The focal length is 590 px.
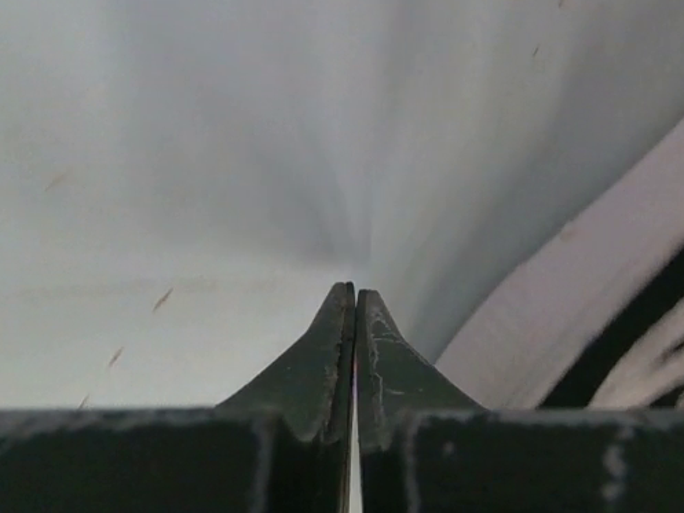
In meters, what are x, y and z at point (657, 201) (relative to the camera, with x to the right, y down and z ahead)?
(0.092, -0.016, 0.168)

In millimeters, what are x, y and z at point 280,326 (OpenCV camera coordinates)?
(-16, 19, 161)

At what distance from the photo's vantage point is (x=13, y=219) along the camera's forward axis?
138 millimetres

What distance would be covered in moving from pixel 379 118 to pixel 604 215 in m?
0.07

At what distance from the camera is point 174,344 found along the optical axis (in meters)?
0.16

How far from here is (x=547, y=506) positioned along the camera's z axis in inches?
1.22

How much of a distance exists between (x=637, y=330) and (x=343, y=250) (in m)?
0.09

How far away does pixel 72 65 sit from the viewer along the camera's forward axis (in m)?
0.13

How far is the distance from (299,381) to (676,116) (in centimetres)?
14.3

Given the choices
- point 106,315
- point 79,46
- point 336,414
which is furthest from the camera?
point 106,315

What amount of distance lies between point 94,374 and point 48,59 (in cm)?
7.7

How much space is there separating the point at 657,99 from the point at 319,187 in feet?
0.33

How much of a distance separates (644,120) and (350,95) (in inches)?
3.44

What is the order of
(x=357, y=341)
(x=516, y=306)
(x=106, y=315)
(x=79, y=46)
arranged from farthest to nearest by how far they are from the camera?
1. (x=516, y=306)
2. (x=106, y=315)
3. (x=79, y=46)
4. (x=357, y=341)

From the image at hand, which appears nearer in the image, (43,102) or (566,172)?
(43,102)

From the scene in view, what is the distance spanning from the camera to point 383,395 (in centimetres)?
8.2

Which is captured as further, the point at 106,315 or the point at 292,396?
the point at 106,315

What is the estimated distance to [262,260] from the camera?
15.4 cm

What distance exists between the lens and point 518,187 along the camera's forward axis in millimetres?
163

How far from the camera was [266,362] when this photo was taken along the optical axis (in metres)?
0.16

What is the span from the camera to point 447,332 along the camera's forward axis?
17.2 cm

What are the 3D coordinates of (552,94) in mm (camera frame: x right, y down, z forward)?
(57, -44, 156)
